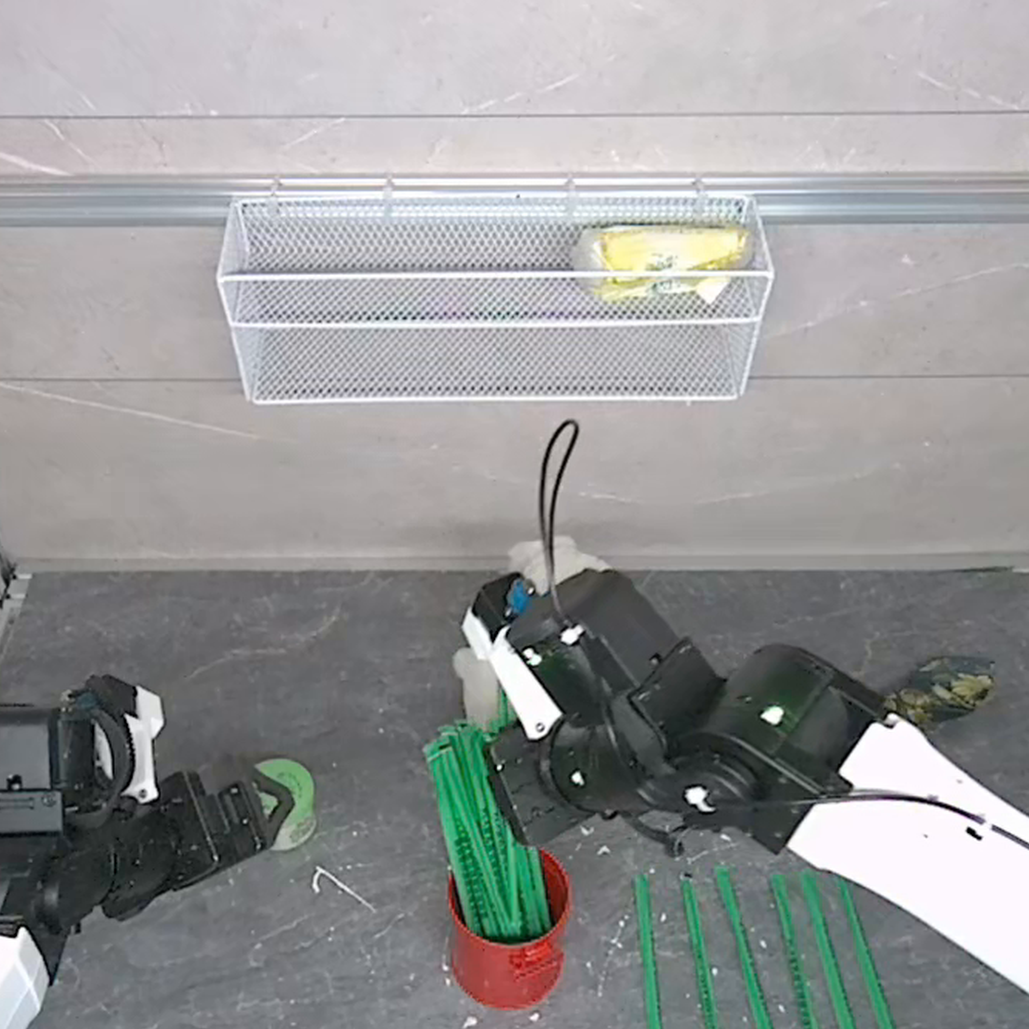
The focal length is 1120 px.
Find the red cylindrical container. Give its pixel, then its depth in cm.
(506, 975), 85.3 cm
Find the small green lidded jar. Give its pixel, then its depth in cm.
(290, 775), 100.3 cm
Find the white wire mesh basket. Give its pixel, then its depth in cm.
(647, 296), 90.8 cm
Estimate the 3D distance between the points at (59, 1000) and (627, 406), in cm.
74.4
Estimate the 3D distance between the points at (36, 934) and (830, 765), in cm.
37.4
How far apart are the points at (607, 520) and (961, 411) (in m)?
0.37
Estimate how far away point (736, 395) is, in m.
0.97
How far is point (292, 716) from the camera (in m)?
1.11
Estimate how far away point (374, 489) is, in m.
1.20
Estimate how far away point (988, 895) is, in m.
0.46
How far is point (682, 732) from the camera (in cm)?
53.3
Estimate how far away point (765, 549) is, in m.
1.22
